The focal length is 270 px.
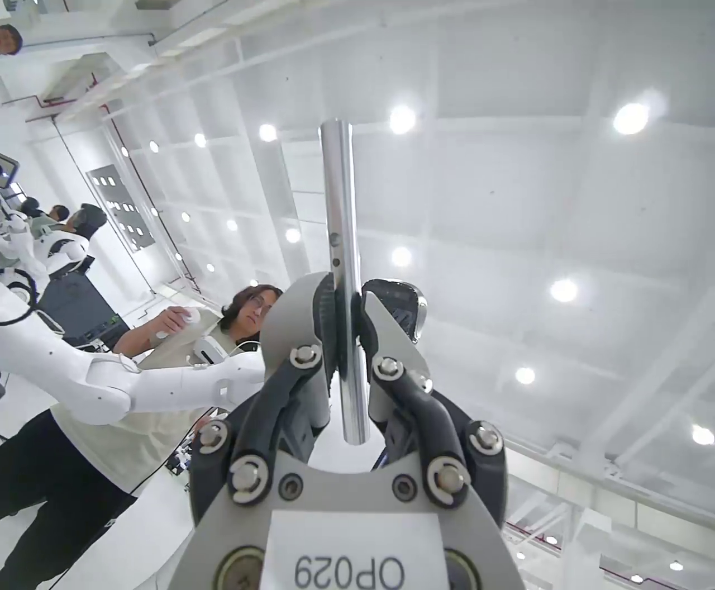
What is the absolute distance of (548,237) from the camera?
273.4cm

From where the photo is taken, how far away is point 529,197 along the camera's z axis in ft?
8.770

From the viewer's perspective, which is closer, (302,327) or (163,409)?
(302,327)

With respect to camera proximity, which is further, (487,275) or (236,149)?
(236,149)

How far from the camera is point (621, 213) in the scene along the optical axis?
225.0cm

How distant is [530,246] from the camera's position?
288.2 cm

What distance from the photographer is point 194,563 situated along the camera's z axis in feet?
0.154

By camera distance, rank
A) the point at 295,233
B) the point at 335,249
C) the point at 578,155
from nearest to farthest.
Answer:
the point at 335,249
the point at 578,155
the point at 295,233

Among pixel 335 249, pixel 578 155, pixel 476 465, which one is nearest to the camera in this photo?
pixel 476 465

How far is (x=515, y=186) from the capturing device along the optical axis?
2.700 m

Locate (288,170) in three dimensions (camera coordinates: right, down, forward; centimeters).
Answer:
(-91.5, -201.7, 412.8)

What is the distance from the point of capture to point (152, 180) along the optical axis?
5.868 meters

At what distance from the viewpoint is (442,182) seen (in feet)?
10.187

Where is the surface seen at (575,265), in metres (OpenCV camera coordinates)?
(2.407, -0.366, 2.701)

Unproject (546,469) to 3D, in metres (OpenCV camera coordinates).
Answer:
(3.078, 2.618, 3.884)

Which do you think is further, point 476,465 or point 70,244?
point 70,244

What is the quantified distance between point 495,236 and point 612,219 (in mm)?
1049

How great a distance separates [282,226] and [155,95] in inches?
131.77

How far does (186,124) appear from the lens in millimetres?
4470

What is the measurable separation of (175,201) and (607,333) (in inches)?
310.24

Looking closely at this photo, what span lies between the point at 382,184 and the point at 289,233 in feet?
6.425

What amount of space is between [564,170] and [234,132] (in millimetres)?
4384

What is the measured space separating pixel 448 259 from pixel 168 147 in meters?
5.625
